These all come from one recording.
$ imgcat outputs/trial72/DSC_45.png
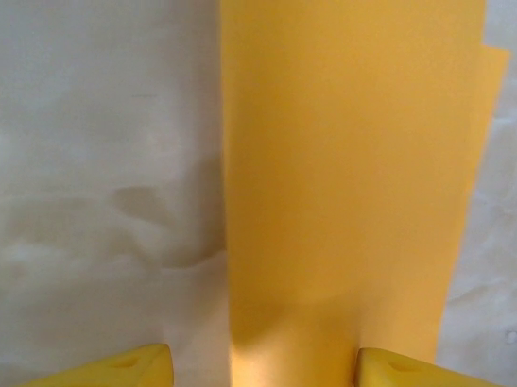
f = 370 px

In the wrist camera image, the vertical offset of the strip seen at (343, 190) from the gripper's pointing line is 37 mm up.
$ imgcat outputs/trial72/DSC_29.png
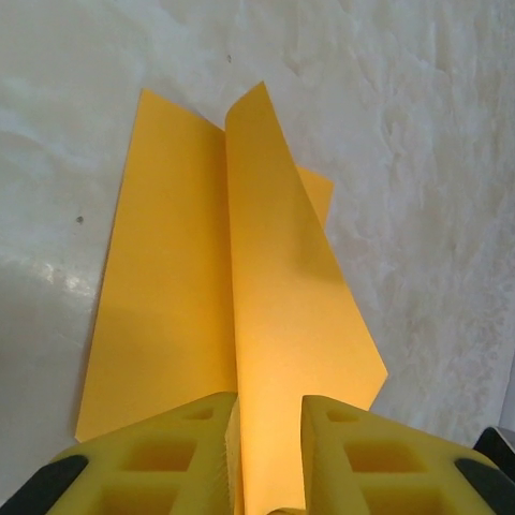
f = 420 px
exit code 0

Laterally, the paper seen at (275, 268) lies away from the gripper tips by 1 mm right.
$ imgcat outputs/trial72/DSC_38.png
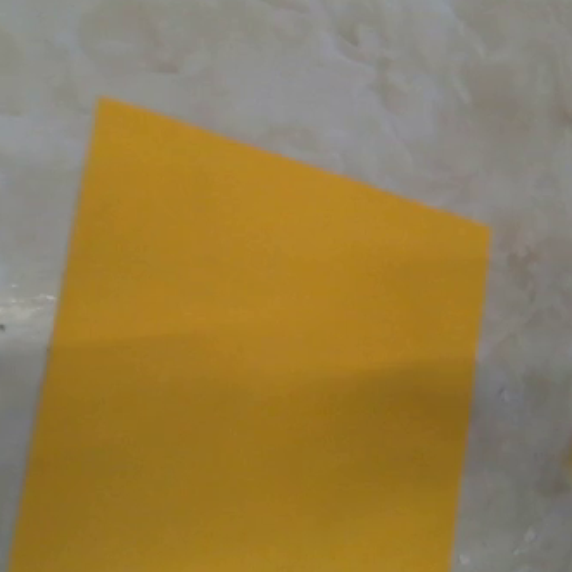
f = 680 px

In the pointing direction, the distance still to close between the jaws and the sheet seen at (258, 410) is 135 mm.
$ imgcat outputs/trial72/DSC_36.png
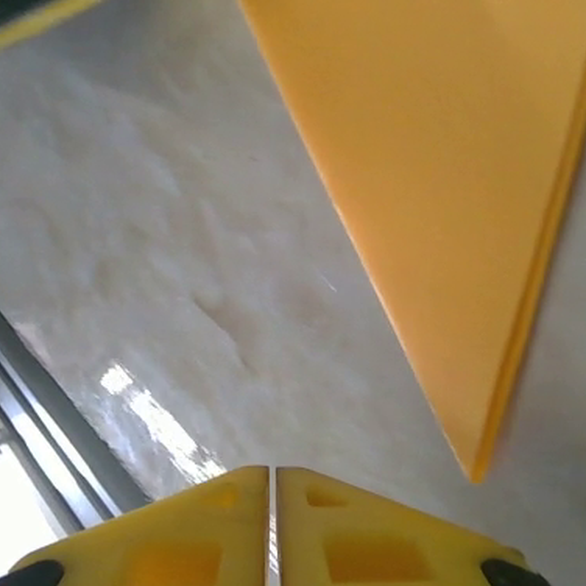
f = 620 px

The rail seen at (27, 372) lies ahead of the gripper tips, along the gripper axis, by 153 mm.
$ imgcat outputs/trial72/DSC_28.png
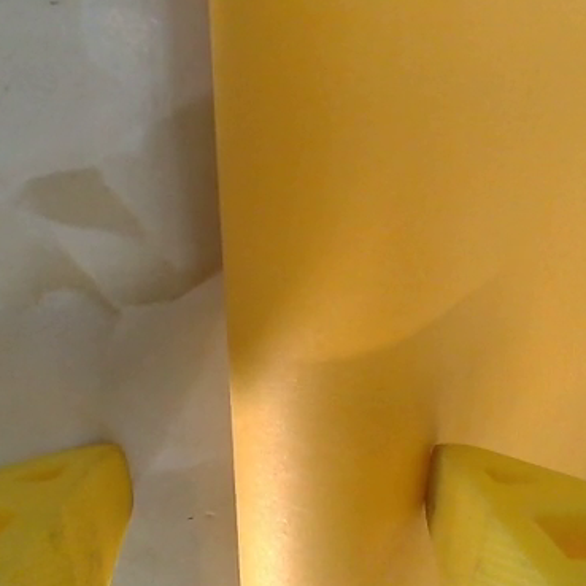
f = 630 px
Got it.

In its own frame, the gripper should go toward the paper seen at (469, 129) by 27 mm right and 48 mm up.
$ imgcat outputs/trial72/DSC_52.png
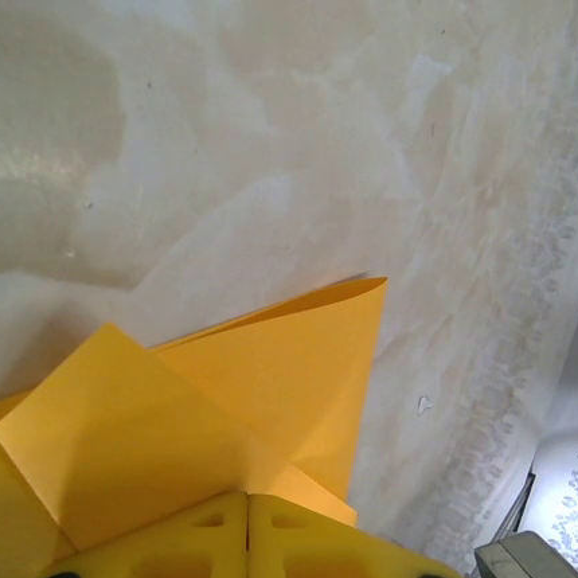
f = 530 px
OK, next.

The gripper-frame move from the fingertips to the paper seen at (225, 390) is 4 mm left, 26 mm up and 1 mm forward.
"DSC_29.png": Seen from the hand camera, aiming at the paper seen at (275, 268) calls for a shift up.
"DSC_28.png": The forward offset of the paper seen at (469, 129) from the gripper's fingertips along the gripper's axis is 17 mm.
